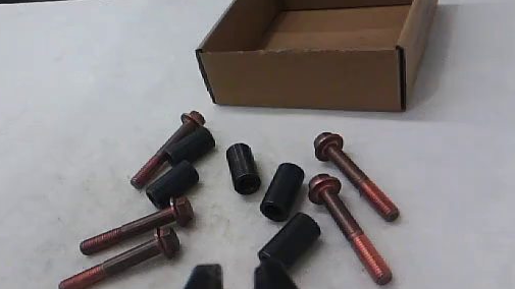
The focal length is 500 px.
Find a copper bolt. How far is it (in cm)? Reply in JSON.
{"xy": [323, 185], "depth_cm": 28.3}
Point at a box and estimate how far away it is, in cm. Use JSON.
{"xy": [325, 32], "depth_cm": 42.8}
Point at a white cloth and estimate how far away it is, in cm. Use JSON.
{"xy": [38, 104], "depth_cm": 45.6}
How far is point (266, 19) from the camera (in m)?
0.446
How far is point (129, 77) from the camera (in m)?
0.455
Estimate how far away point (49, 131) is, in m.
0.418
